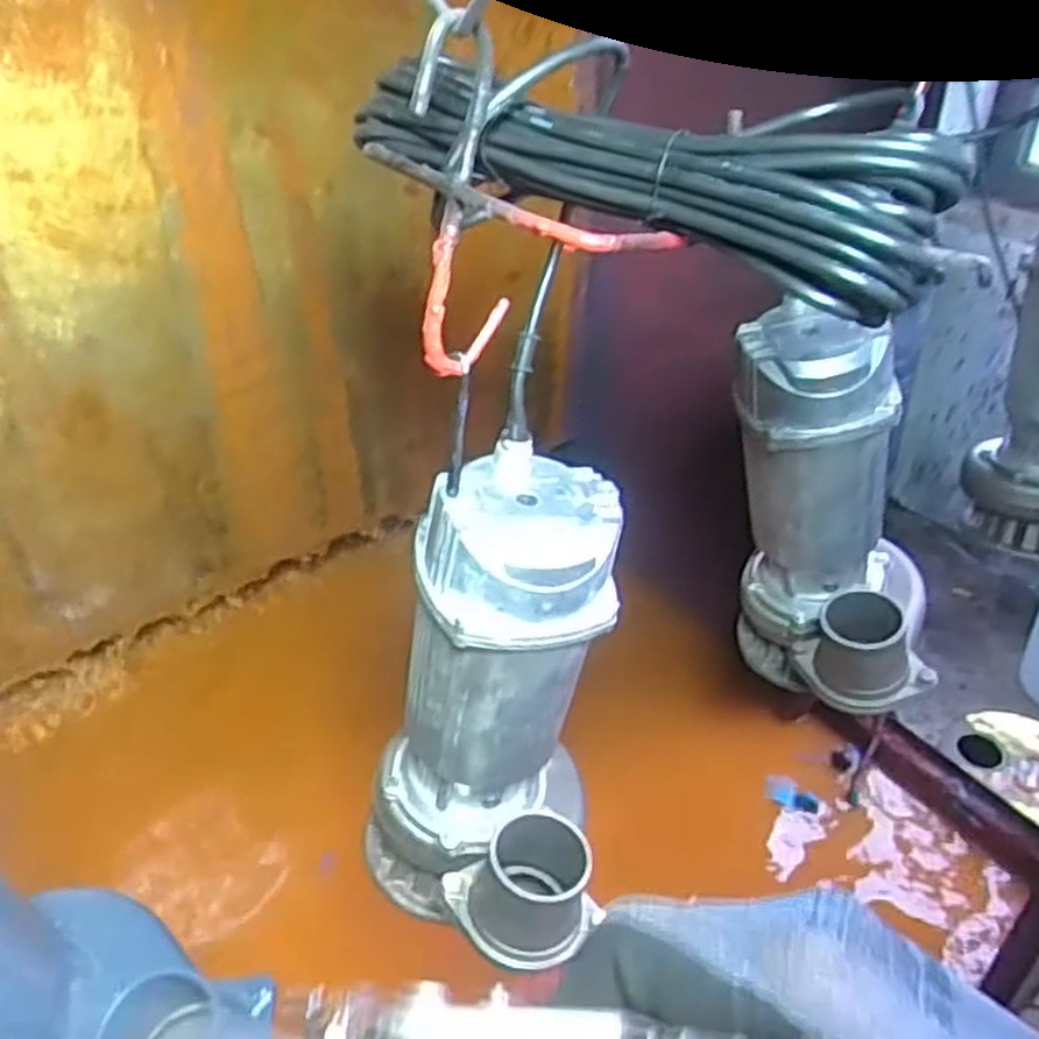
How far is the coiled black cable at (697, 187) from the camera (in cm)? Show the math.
Edge pixels: (377, 85), (936, 268)
Real size ≈ 29.5 cm
Size in the image = sqrt((936 - 377)^2 + (268 - 85)^2) = 588 px
Focal length ≈ 930 px
Depth = focal length * real size / size in the image = 930 * 29.5 / 588 = 46.7 cm
